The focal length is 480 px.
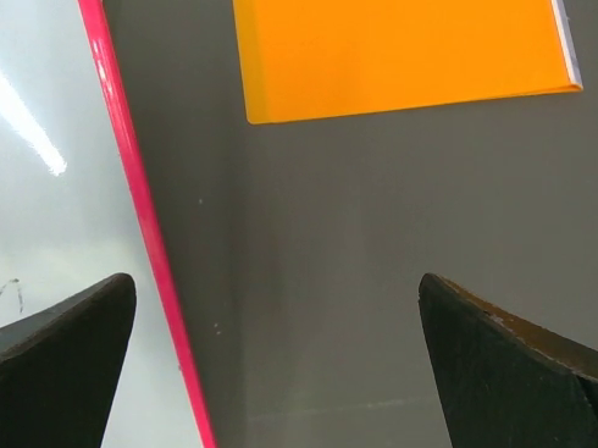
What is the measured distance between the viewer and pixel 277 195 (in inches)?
12.94

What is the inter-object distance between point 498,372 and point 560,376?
0.021 meters

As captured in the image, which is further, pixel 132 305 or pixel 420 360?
pixel 420 360

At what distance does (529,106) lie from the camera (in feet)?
1.157

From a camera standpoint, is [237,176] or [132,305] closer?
[132,305]

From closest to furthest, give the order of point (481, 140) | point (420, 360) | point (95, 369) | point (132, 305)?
point (95, 369), point (132, 305), point (420, 360), point (481, 140)

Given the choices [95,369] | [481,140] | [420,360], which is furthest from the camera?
[481,140]

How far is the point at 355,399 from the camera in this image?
31.4 centimetres

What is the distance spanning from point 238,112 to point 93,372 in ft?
0.809

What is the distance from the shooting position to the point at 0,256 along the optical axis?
6.68 inches

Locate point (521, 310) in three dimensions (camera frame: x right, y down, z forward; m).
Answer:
(0.153, 0.060, 0.331)

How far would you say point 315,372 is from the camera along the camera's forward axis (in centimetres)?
31.4

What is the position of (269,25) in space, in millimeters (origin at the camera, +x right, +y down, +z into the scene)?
(-22, -144, 344)

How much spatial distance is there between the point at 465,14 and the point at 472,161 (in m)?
0.112

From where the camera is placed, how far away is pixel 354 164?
0.336 meters

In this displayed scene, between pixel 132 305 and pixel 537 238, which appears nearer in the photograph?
pixel 132 305

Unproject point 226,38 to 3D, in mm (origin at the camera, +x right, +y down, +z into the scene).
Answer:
(-52, -134, 341)

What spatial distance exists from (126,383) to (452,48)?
30.9cm

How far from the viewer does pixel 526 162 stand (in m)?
0.346

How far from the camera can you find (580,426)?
7.1 centimetres

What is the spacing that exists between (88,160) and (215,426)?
0.695ft

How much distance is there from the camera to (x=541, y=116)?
1.156ft

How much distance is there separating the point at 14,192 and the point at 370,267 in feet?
0.741
